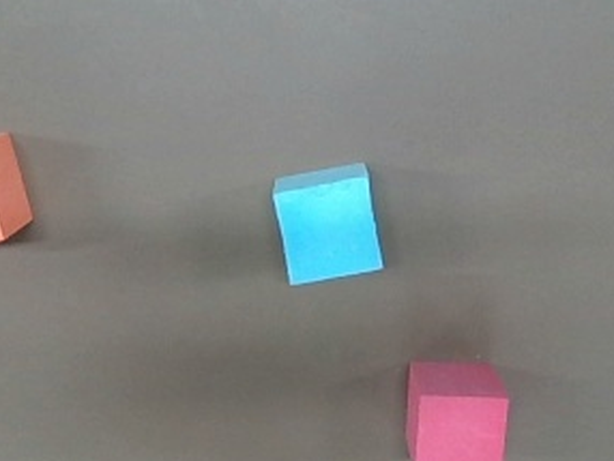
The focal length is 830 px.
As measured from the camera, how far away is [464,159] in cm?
56.4

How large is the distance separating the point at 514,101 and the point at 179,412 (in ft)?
1.063

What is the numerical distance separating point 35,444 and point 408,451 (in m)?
0.281

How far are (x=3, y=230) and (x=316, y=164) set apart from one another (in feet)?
0.680

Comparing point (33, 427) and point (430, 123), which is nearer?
point (430, 123)

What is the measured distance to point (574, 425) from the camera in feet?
2.003

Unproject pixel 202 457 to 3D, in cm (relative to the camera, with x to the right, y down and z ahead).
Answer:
(-7.8, 17.1, 61.9)

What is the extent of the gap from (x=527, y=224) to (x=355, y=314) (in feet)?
0.440

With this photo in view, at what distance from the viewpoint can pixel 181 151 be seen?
0.564m

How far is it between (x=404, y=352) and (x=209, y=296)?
14.6 centimetres

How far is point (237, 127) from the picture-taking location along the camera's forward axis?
0.560m

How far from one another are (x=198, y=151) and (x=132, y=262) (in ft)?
0.305

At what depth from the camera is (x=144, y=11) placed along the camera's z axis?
1.780ft

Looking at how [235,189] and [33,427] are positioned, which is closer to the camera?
[235,189]

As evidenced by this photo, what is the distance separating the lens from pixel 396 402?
0.607 m

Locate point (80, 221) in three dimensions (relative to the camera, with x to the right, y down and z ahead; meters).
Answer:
(-0.158, -0.006, 0.576)

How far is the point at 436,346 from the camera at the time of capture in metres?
0.596

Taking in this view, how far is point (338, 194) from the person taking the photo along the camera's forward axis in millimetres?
504

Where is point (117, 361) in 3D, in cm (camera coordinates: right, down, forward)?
(-13.9, 9.5, 60.1)

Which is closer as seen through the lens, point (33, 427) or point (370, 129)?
point (370, 129)

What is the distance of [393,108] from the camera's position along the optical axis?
21.91 inches
